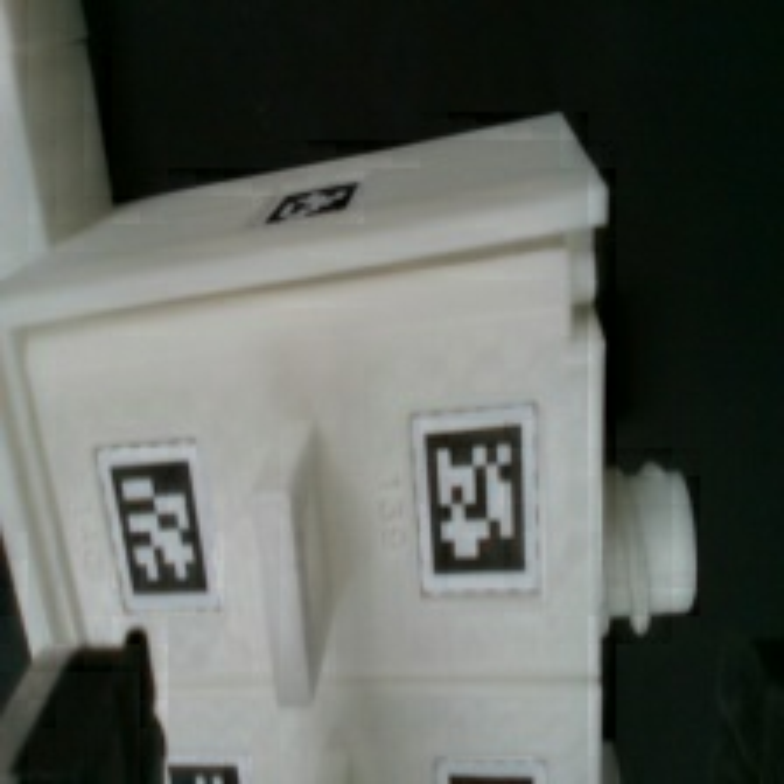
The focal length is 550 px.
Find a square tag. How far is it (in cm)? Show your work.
Position in the image: (474, 470)
Opposite edges: (419, 502), (534, 498)
Size in pixels = sqrt((534 - 419)^2 + (502 - 498)^2) = 115 px
True size: about 2.4 cm
Depth = focal length * true size / size in pixels = 550 * 2.4 / 115 = 11.5 cm
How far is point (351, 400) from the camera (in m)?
0.114
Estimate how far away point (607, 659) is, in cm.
18.6
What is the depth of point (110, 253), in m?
0.131
